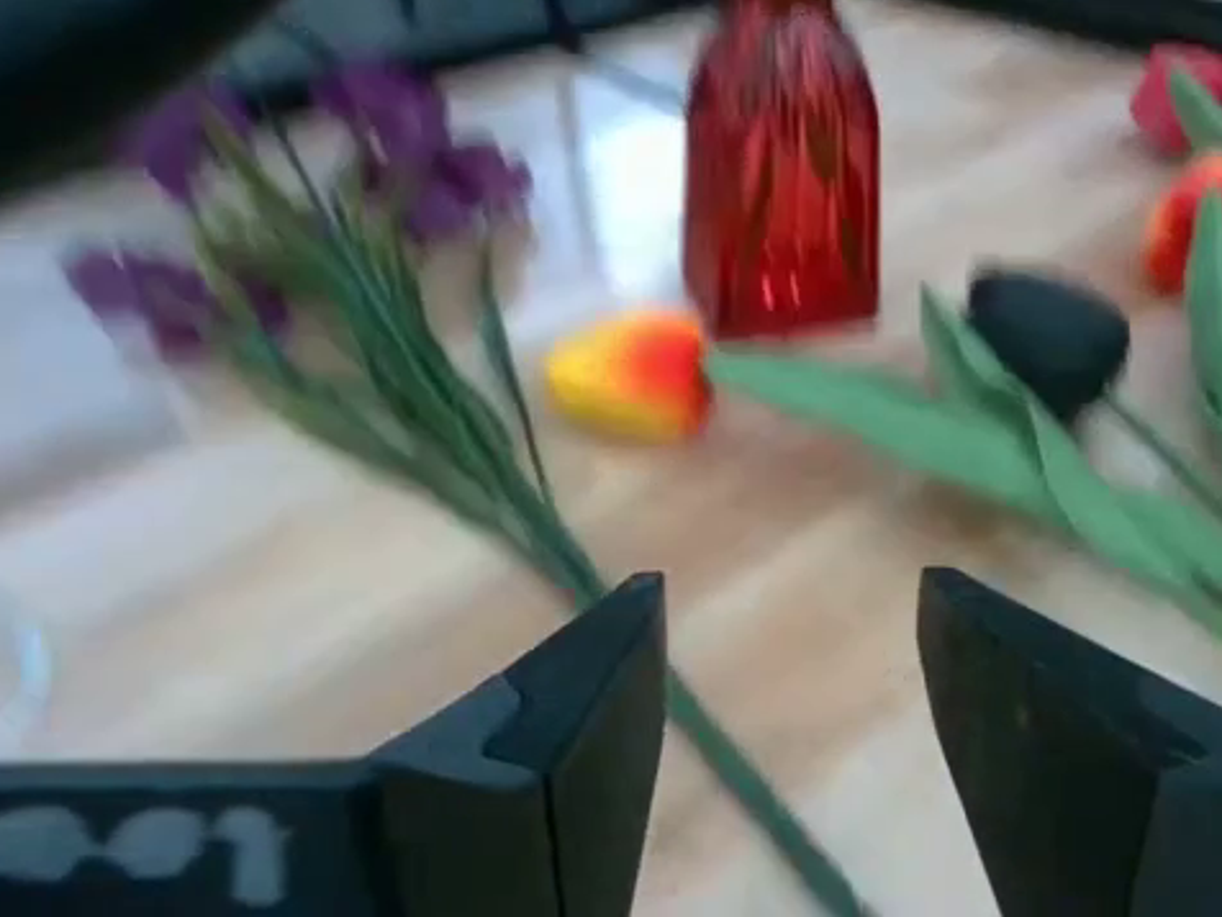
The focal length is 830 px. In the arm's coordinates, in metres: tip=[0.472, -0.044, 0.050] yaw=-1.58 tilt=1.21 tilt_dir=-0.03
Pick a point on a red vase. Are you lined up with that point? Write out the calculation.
Red vase: pixel (784, 111)
Going straight down, the gripper lands at: (770, 801)
Gap right in the image ≈ 0.005 m
Gap up in the image ≈ 0.156 m
Image right, in the arm's axes = (cos(yaw), sin(yaw)) = (cos(-1.58), sin(-1.58)) = (-0.009, -1.000)
Image up, in the arm's axes = (-sin(yaw), cos(yaw)) = (1.000, -0.009)
Move = gap right * image right + gap up * image up = 0.005 * (-0.009, -1.000) + 0.156 * (1.000, -0.009) = (0.156, -0.006) m
Target = tip + move = (0.472, -0.044) + (0.156, -0.006) = (0.628, -0.050) m
Distance to move = sqrt(0.156^2 + (-0.006)^2) = 0.156 m
Lined up (within 0.02 m)? 0.156 >= 0.02, so no
